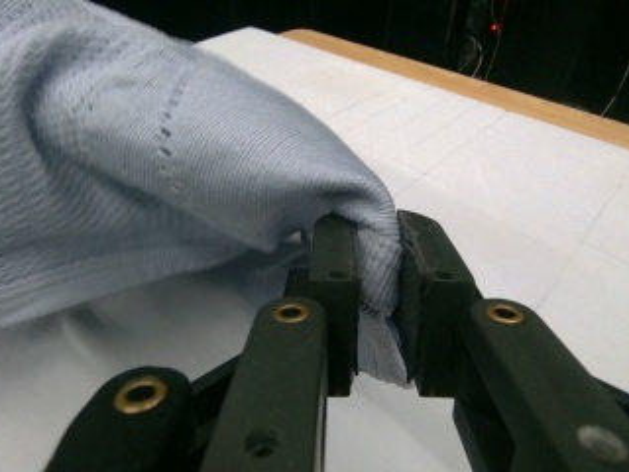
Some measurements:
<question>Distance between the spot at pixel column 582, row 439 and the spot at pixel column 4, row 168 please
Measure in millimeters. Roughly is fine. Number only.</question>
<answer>159</answer>
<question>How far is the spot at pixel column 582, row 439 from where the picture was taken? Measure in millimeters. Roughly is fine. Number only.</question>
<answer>47</answer>
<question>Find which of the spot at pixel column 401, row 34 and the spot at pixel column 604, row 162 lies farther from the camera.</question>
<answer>spot at pixel column 401, row 34</answer>
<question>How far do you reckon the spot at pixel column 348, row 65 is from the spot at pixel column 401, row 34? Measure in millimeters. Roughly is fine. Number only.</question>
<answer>1124</answer>
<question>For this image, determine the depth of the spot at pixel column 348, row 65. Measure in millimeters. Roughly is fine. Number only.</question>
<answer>493</answer>
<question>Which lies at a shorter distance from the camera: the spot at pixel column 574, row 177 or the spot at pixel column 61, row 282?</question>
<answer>spot at pixel column 61, row 282</answer>
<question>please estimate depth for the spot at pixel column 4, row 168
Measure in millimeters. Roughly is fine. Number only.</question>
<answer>135</answer>
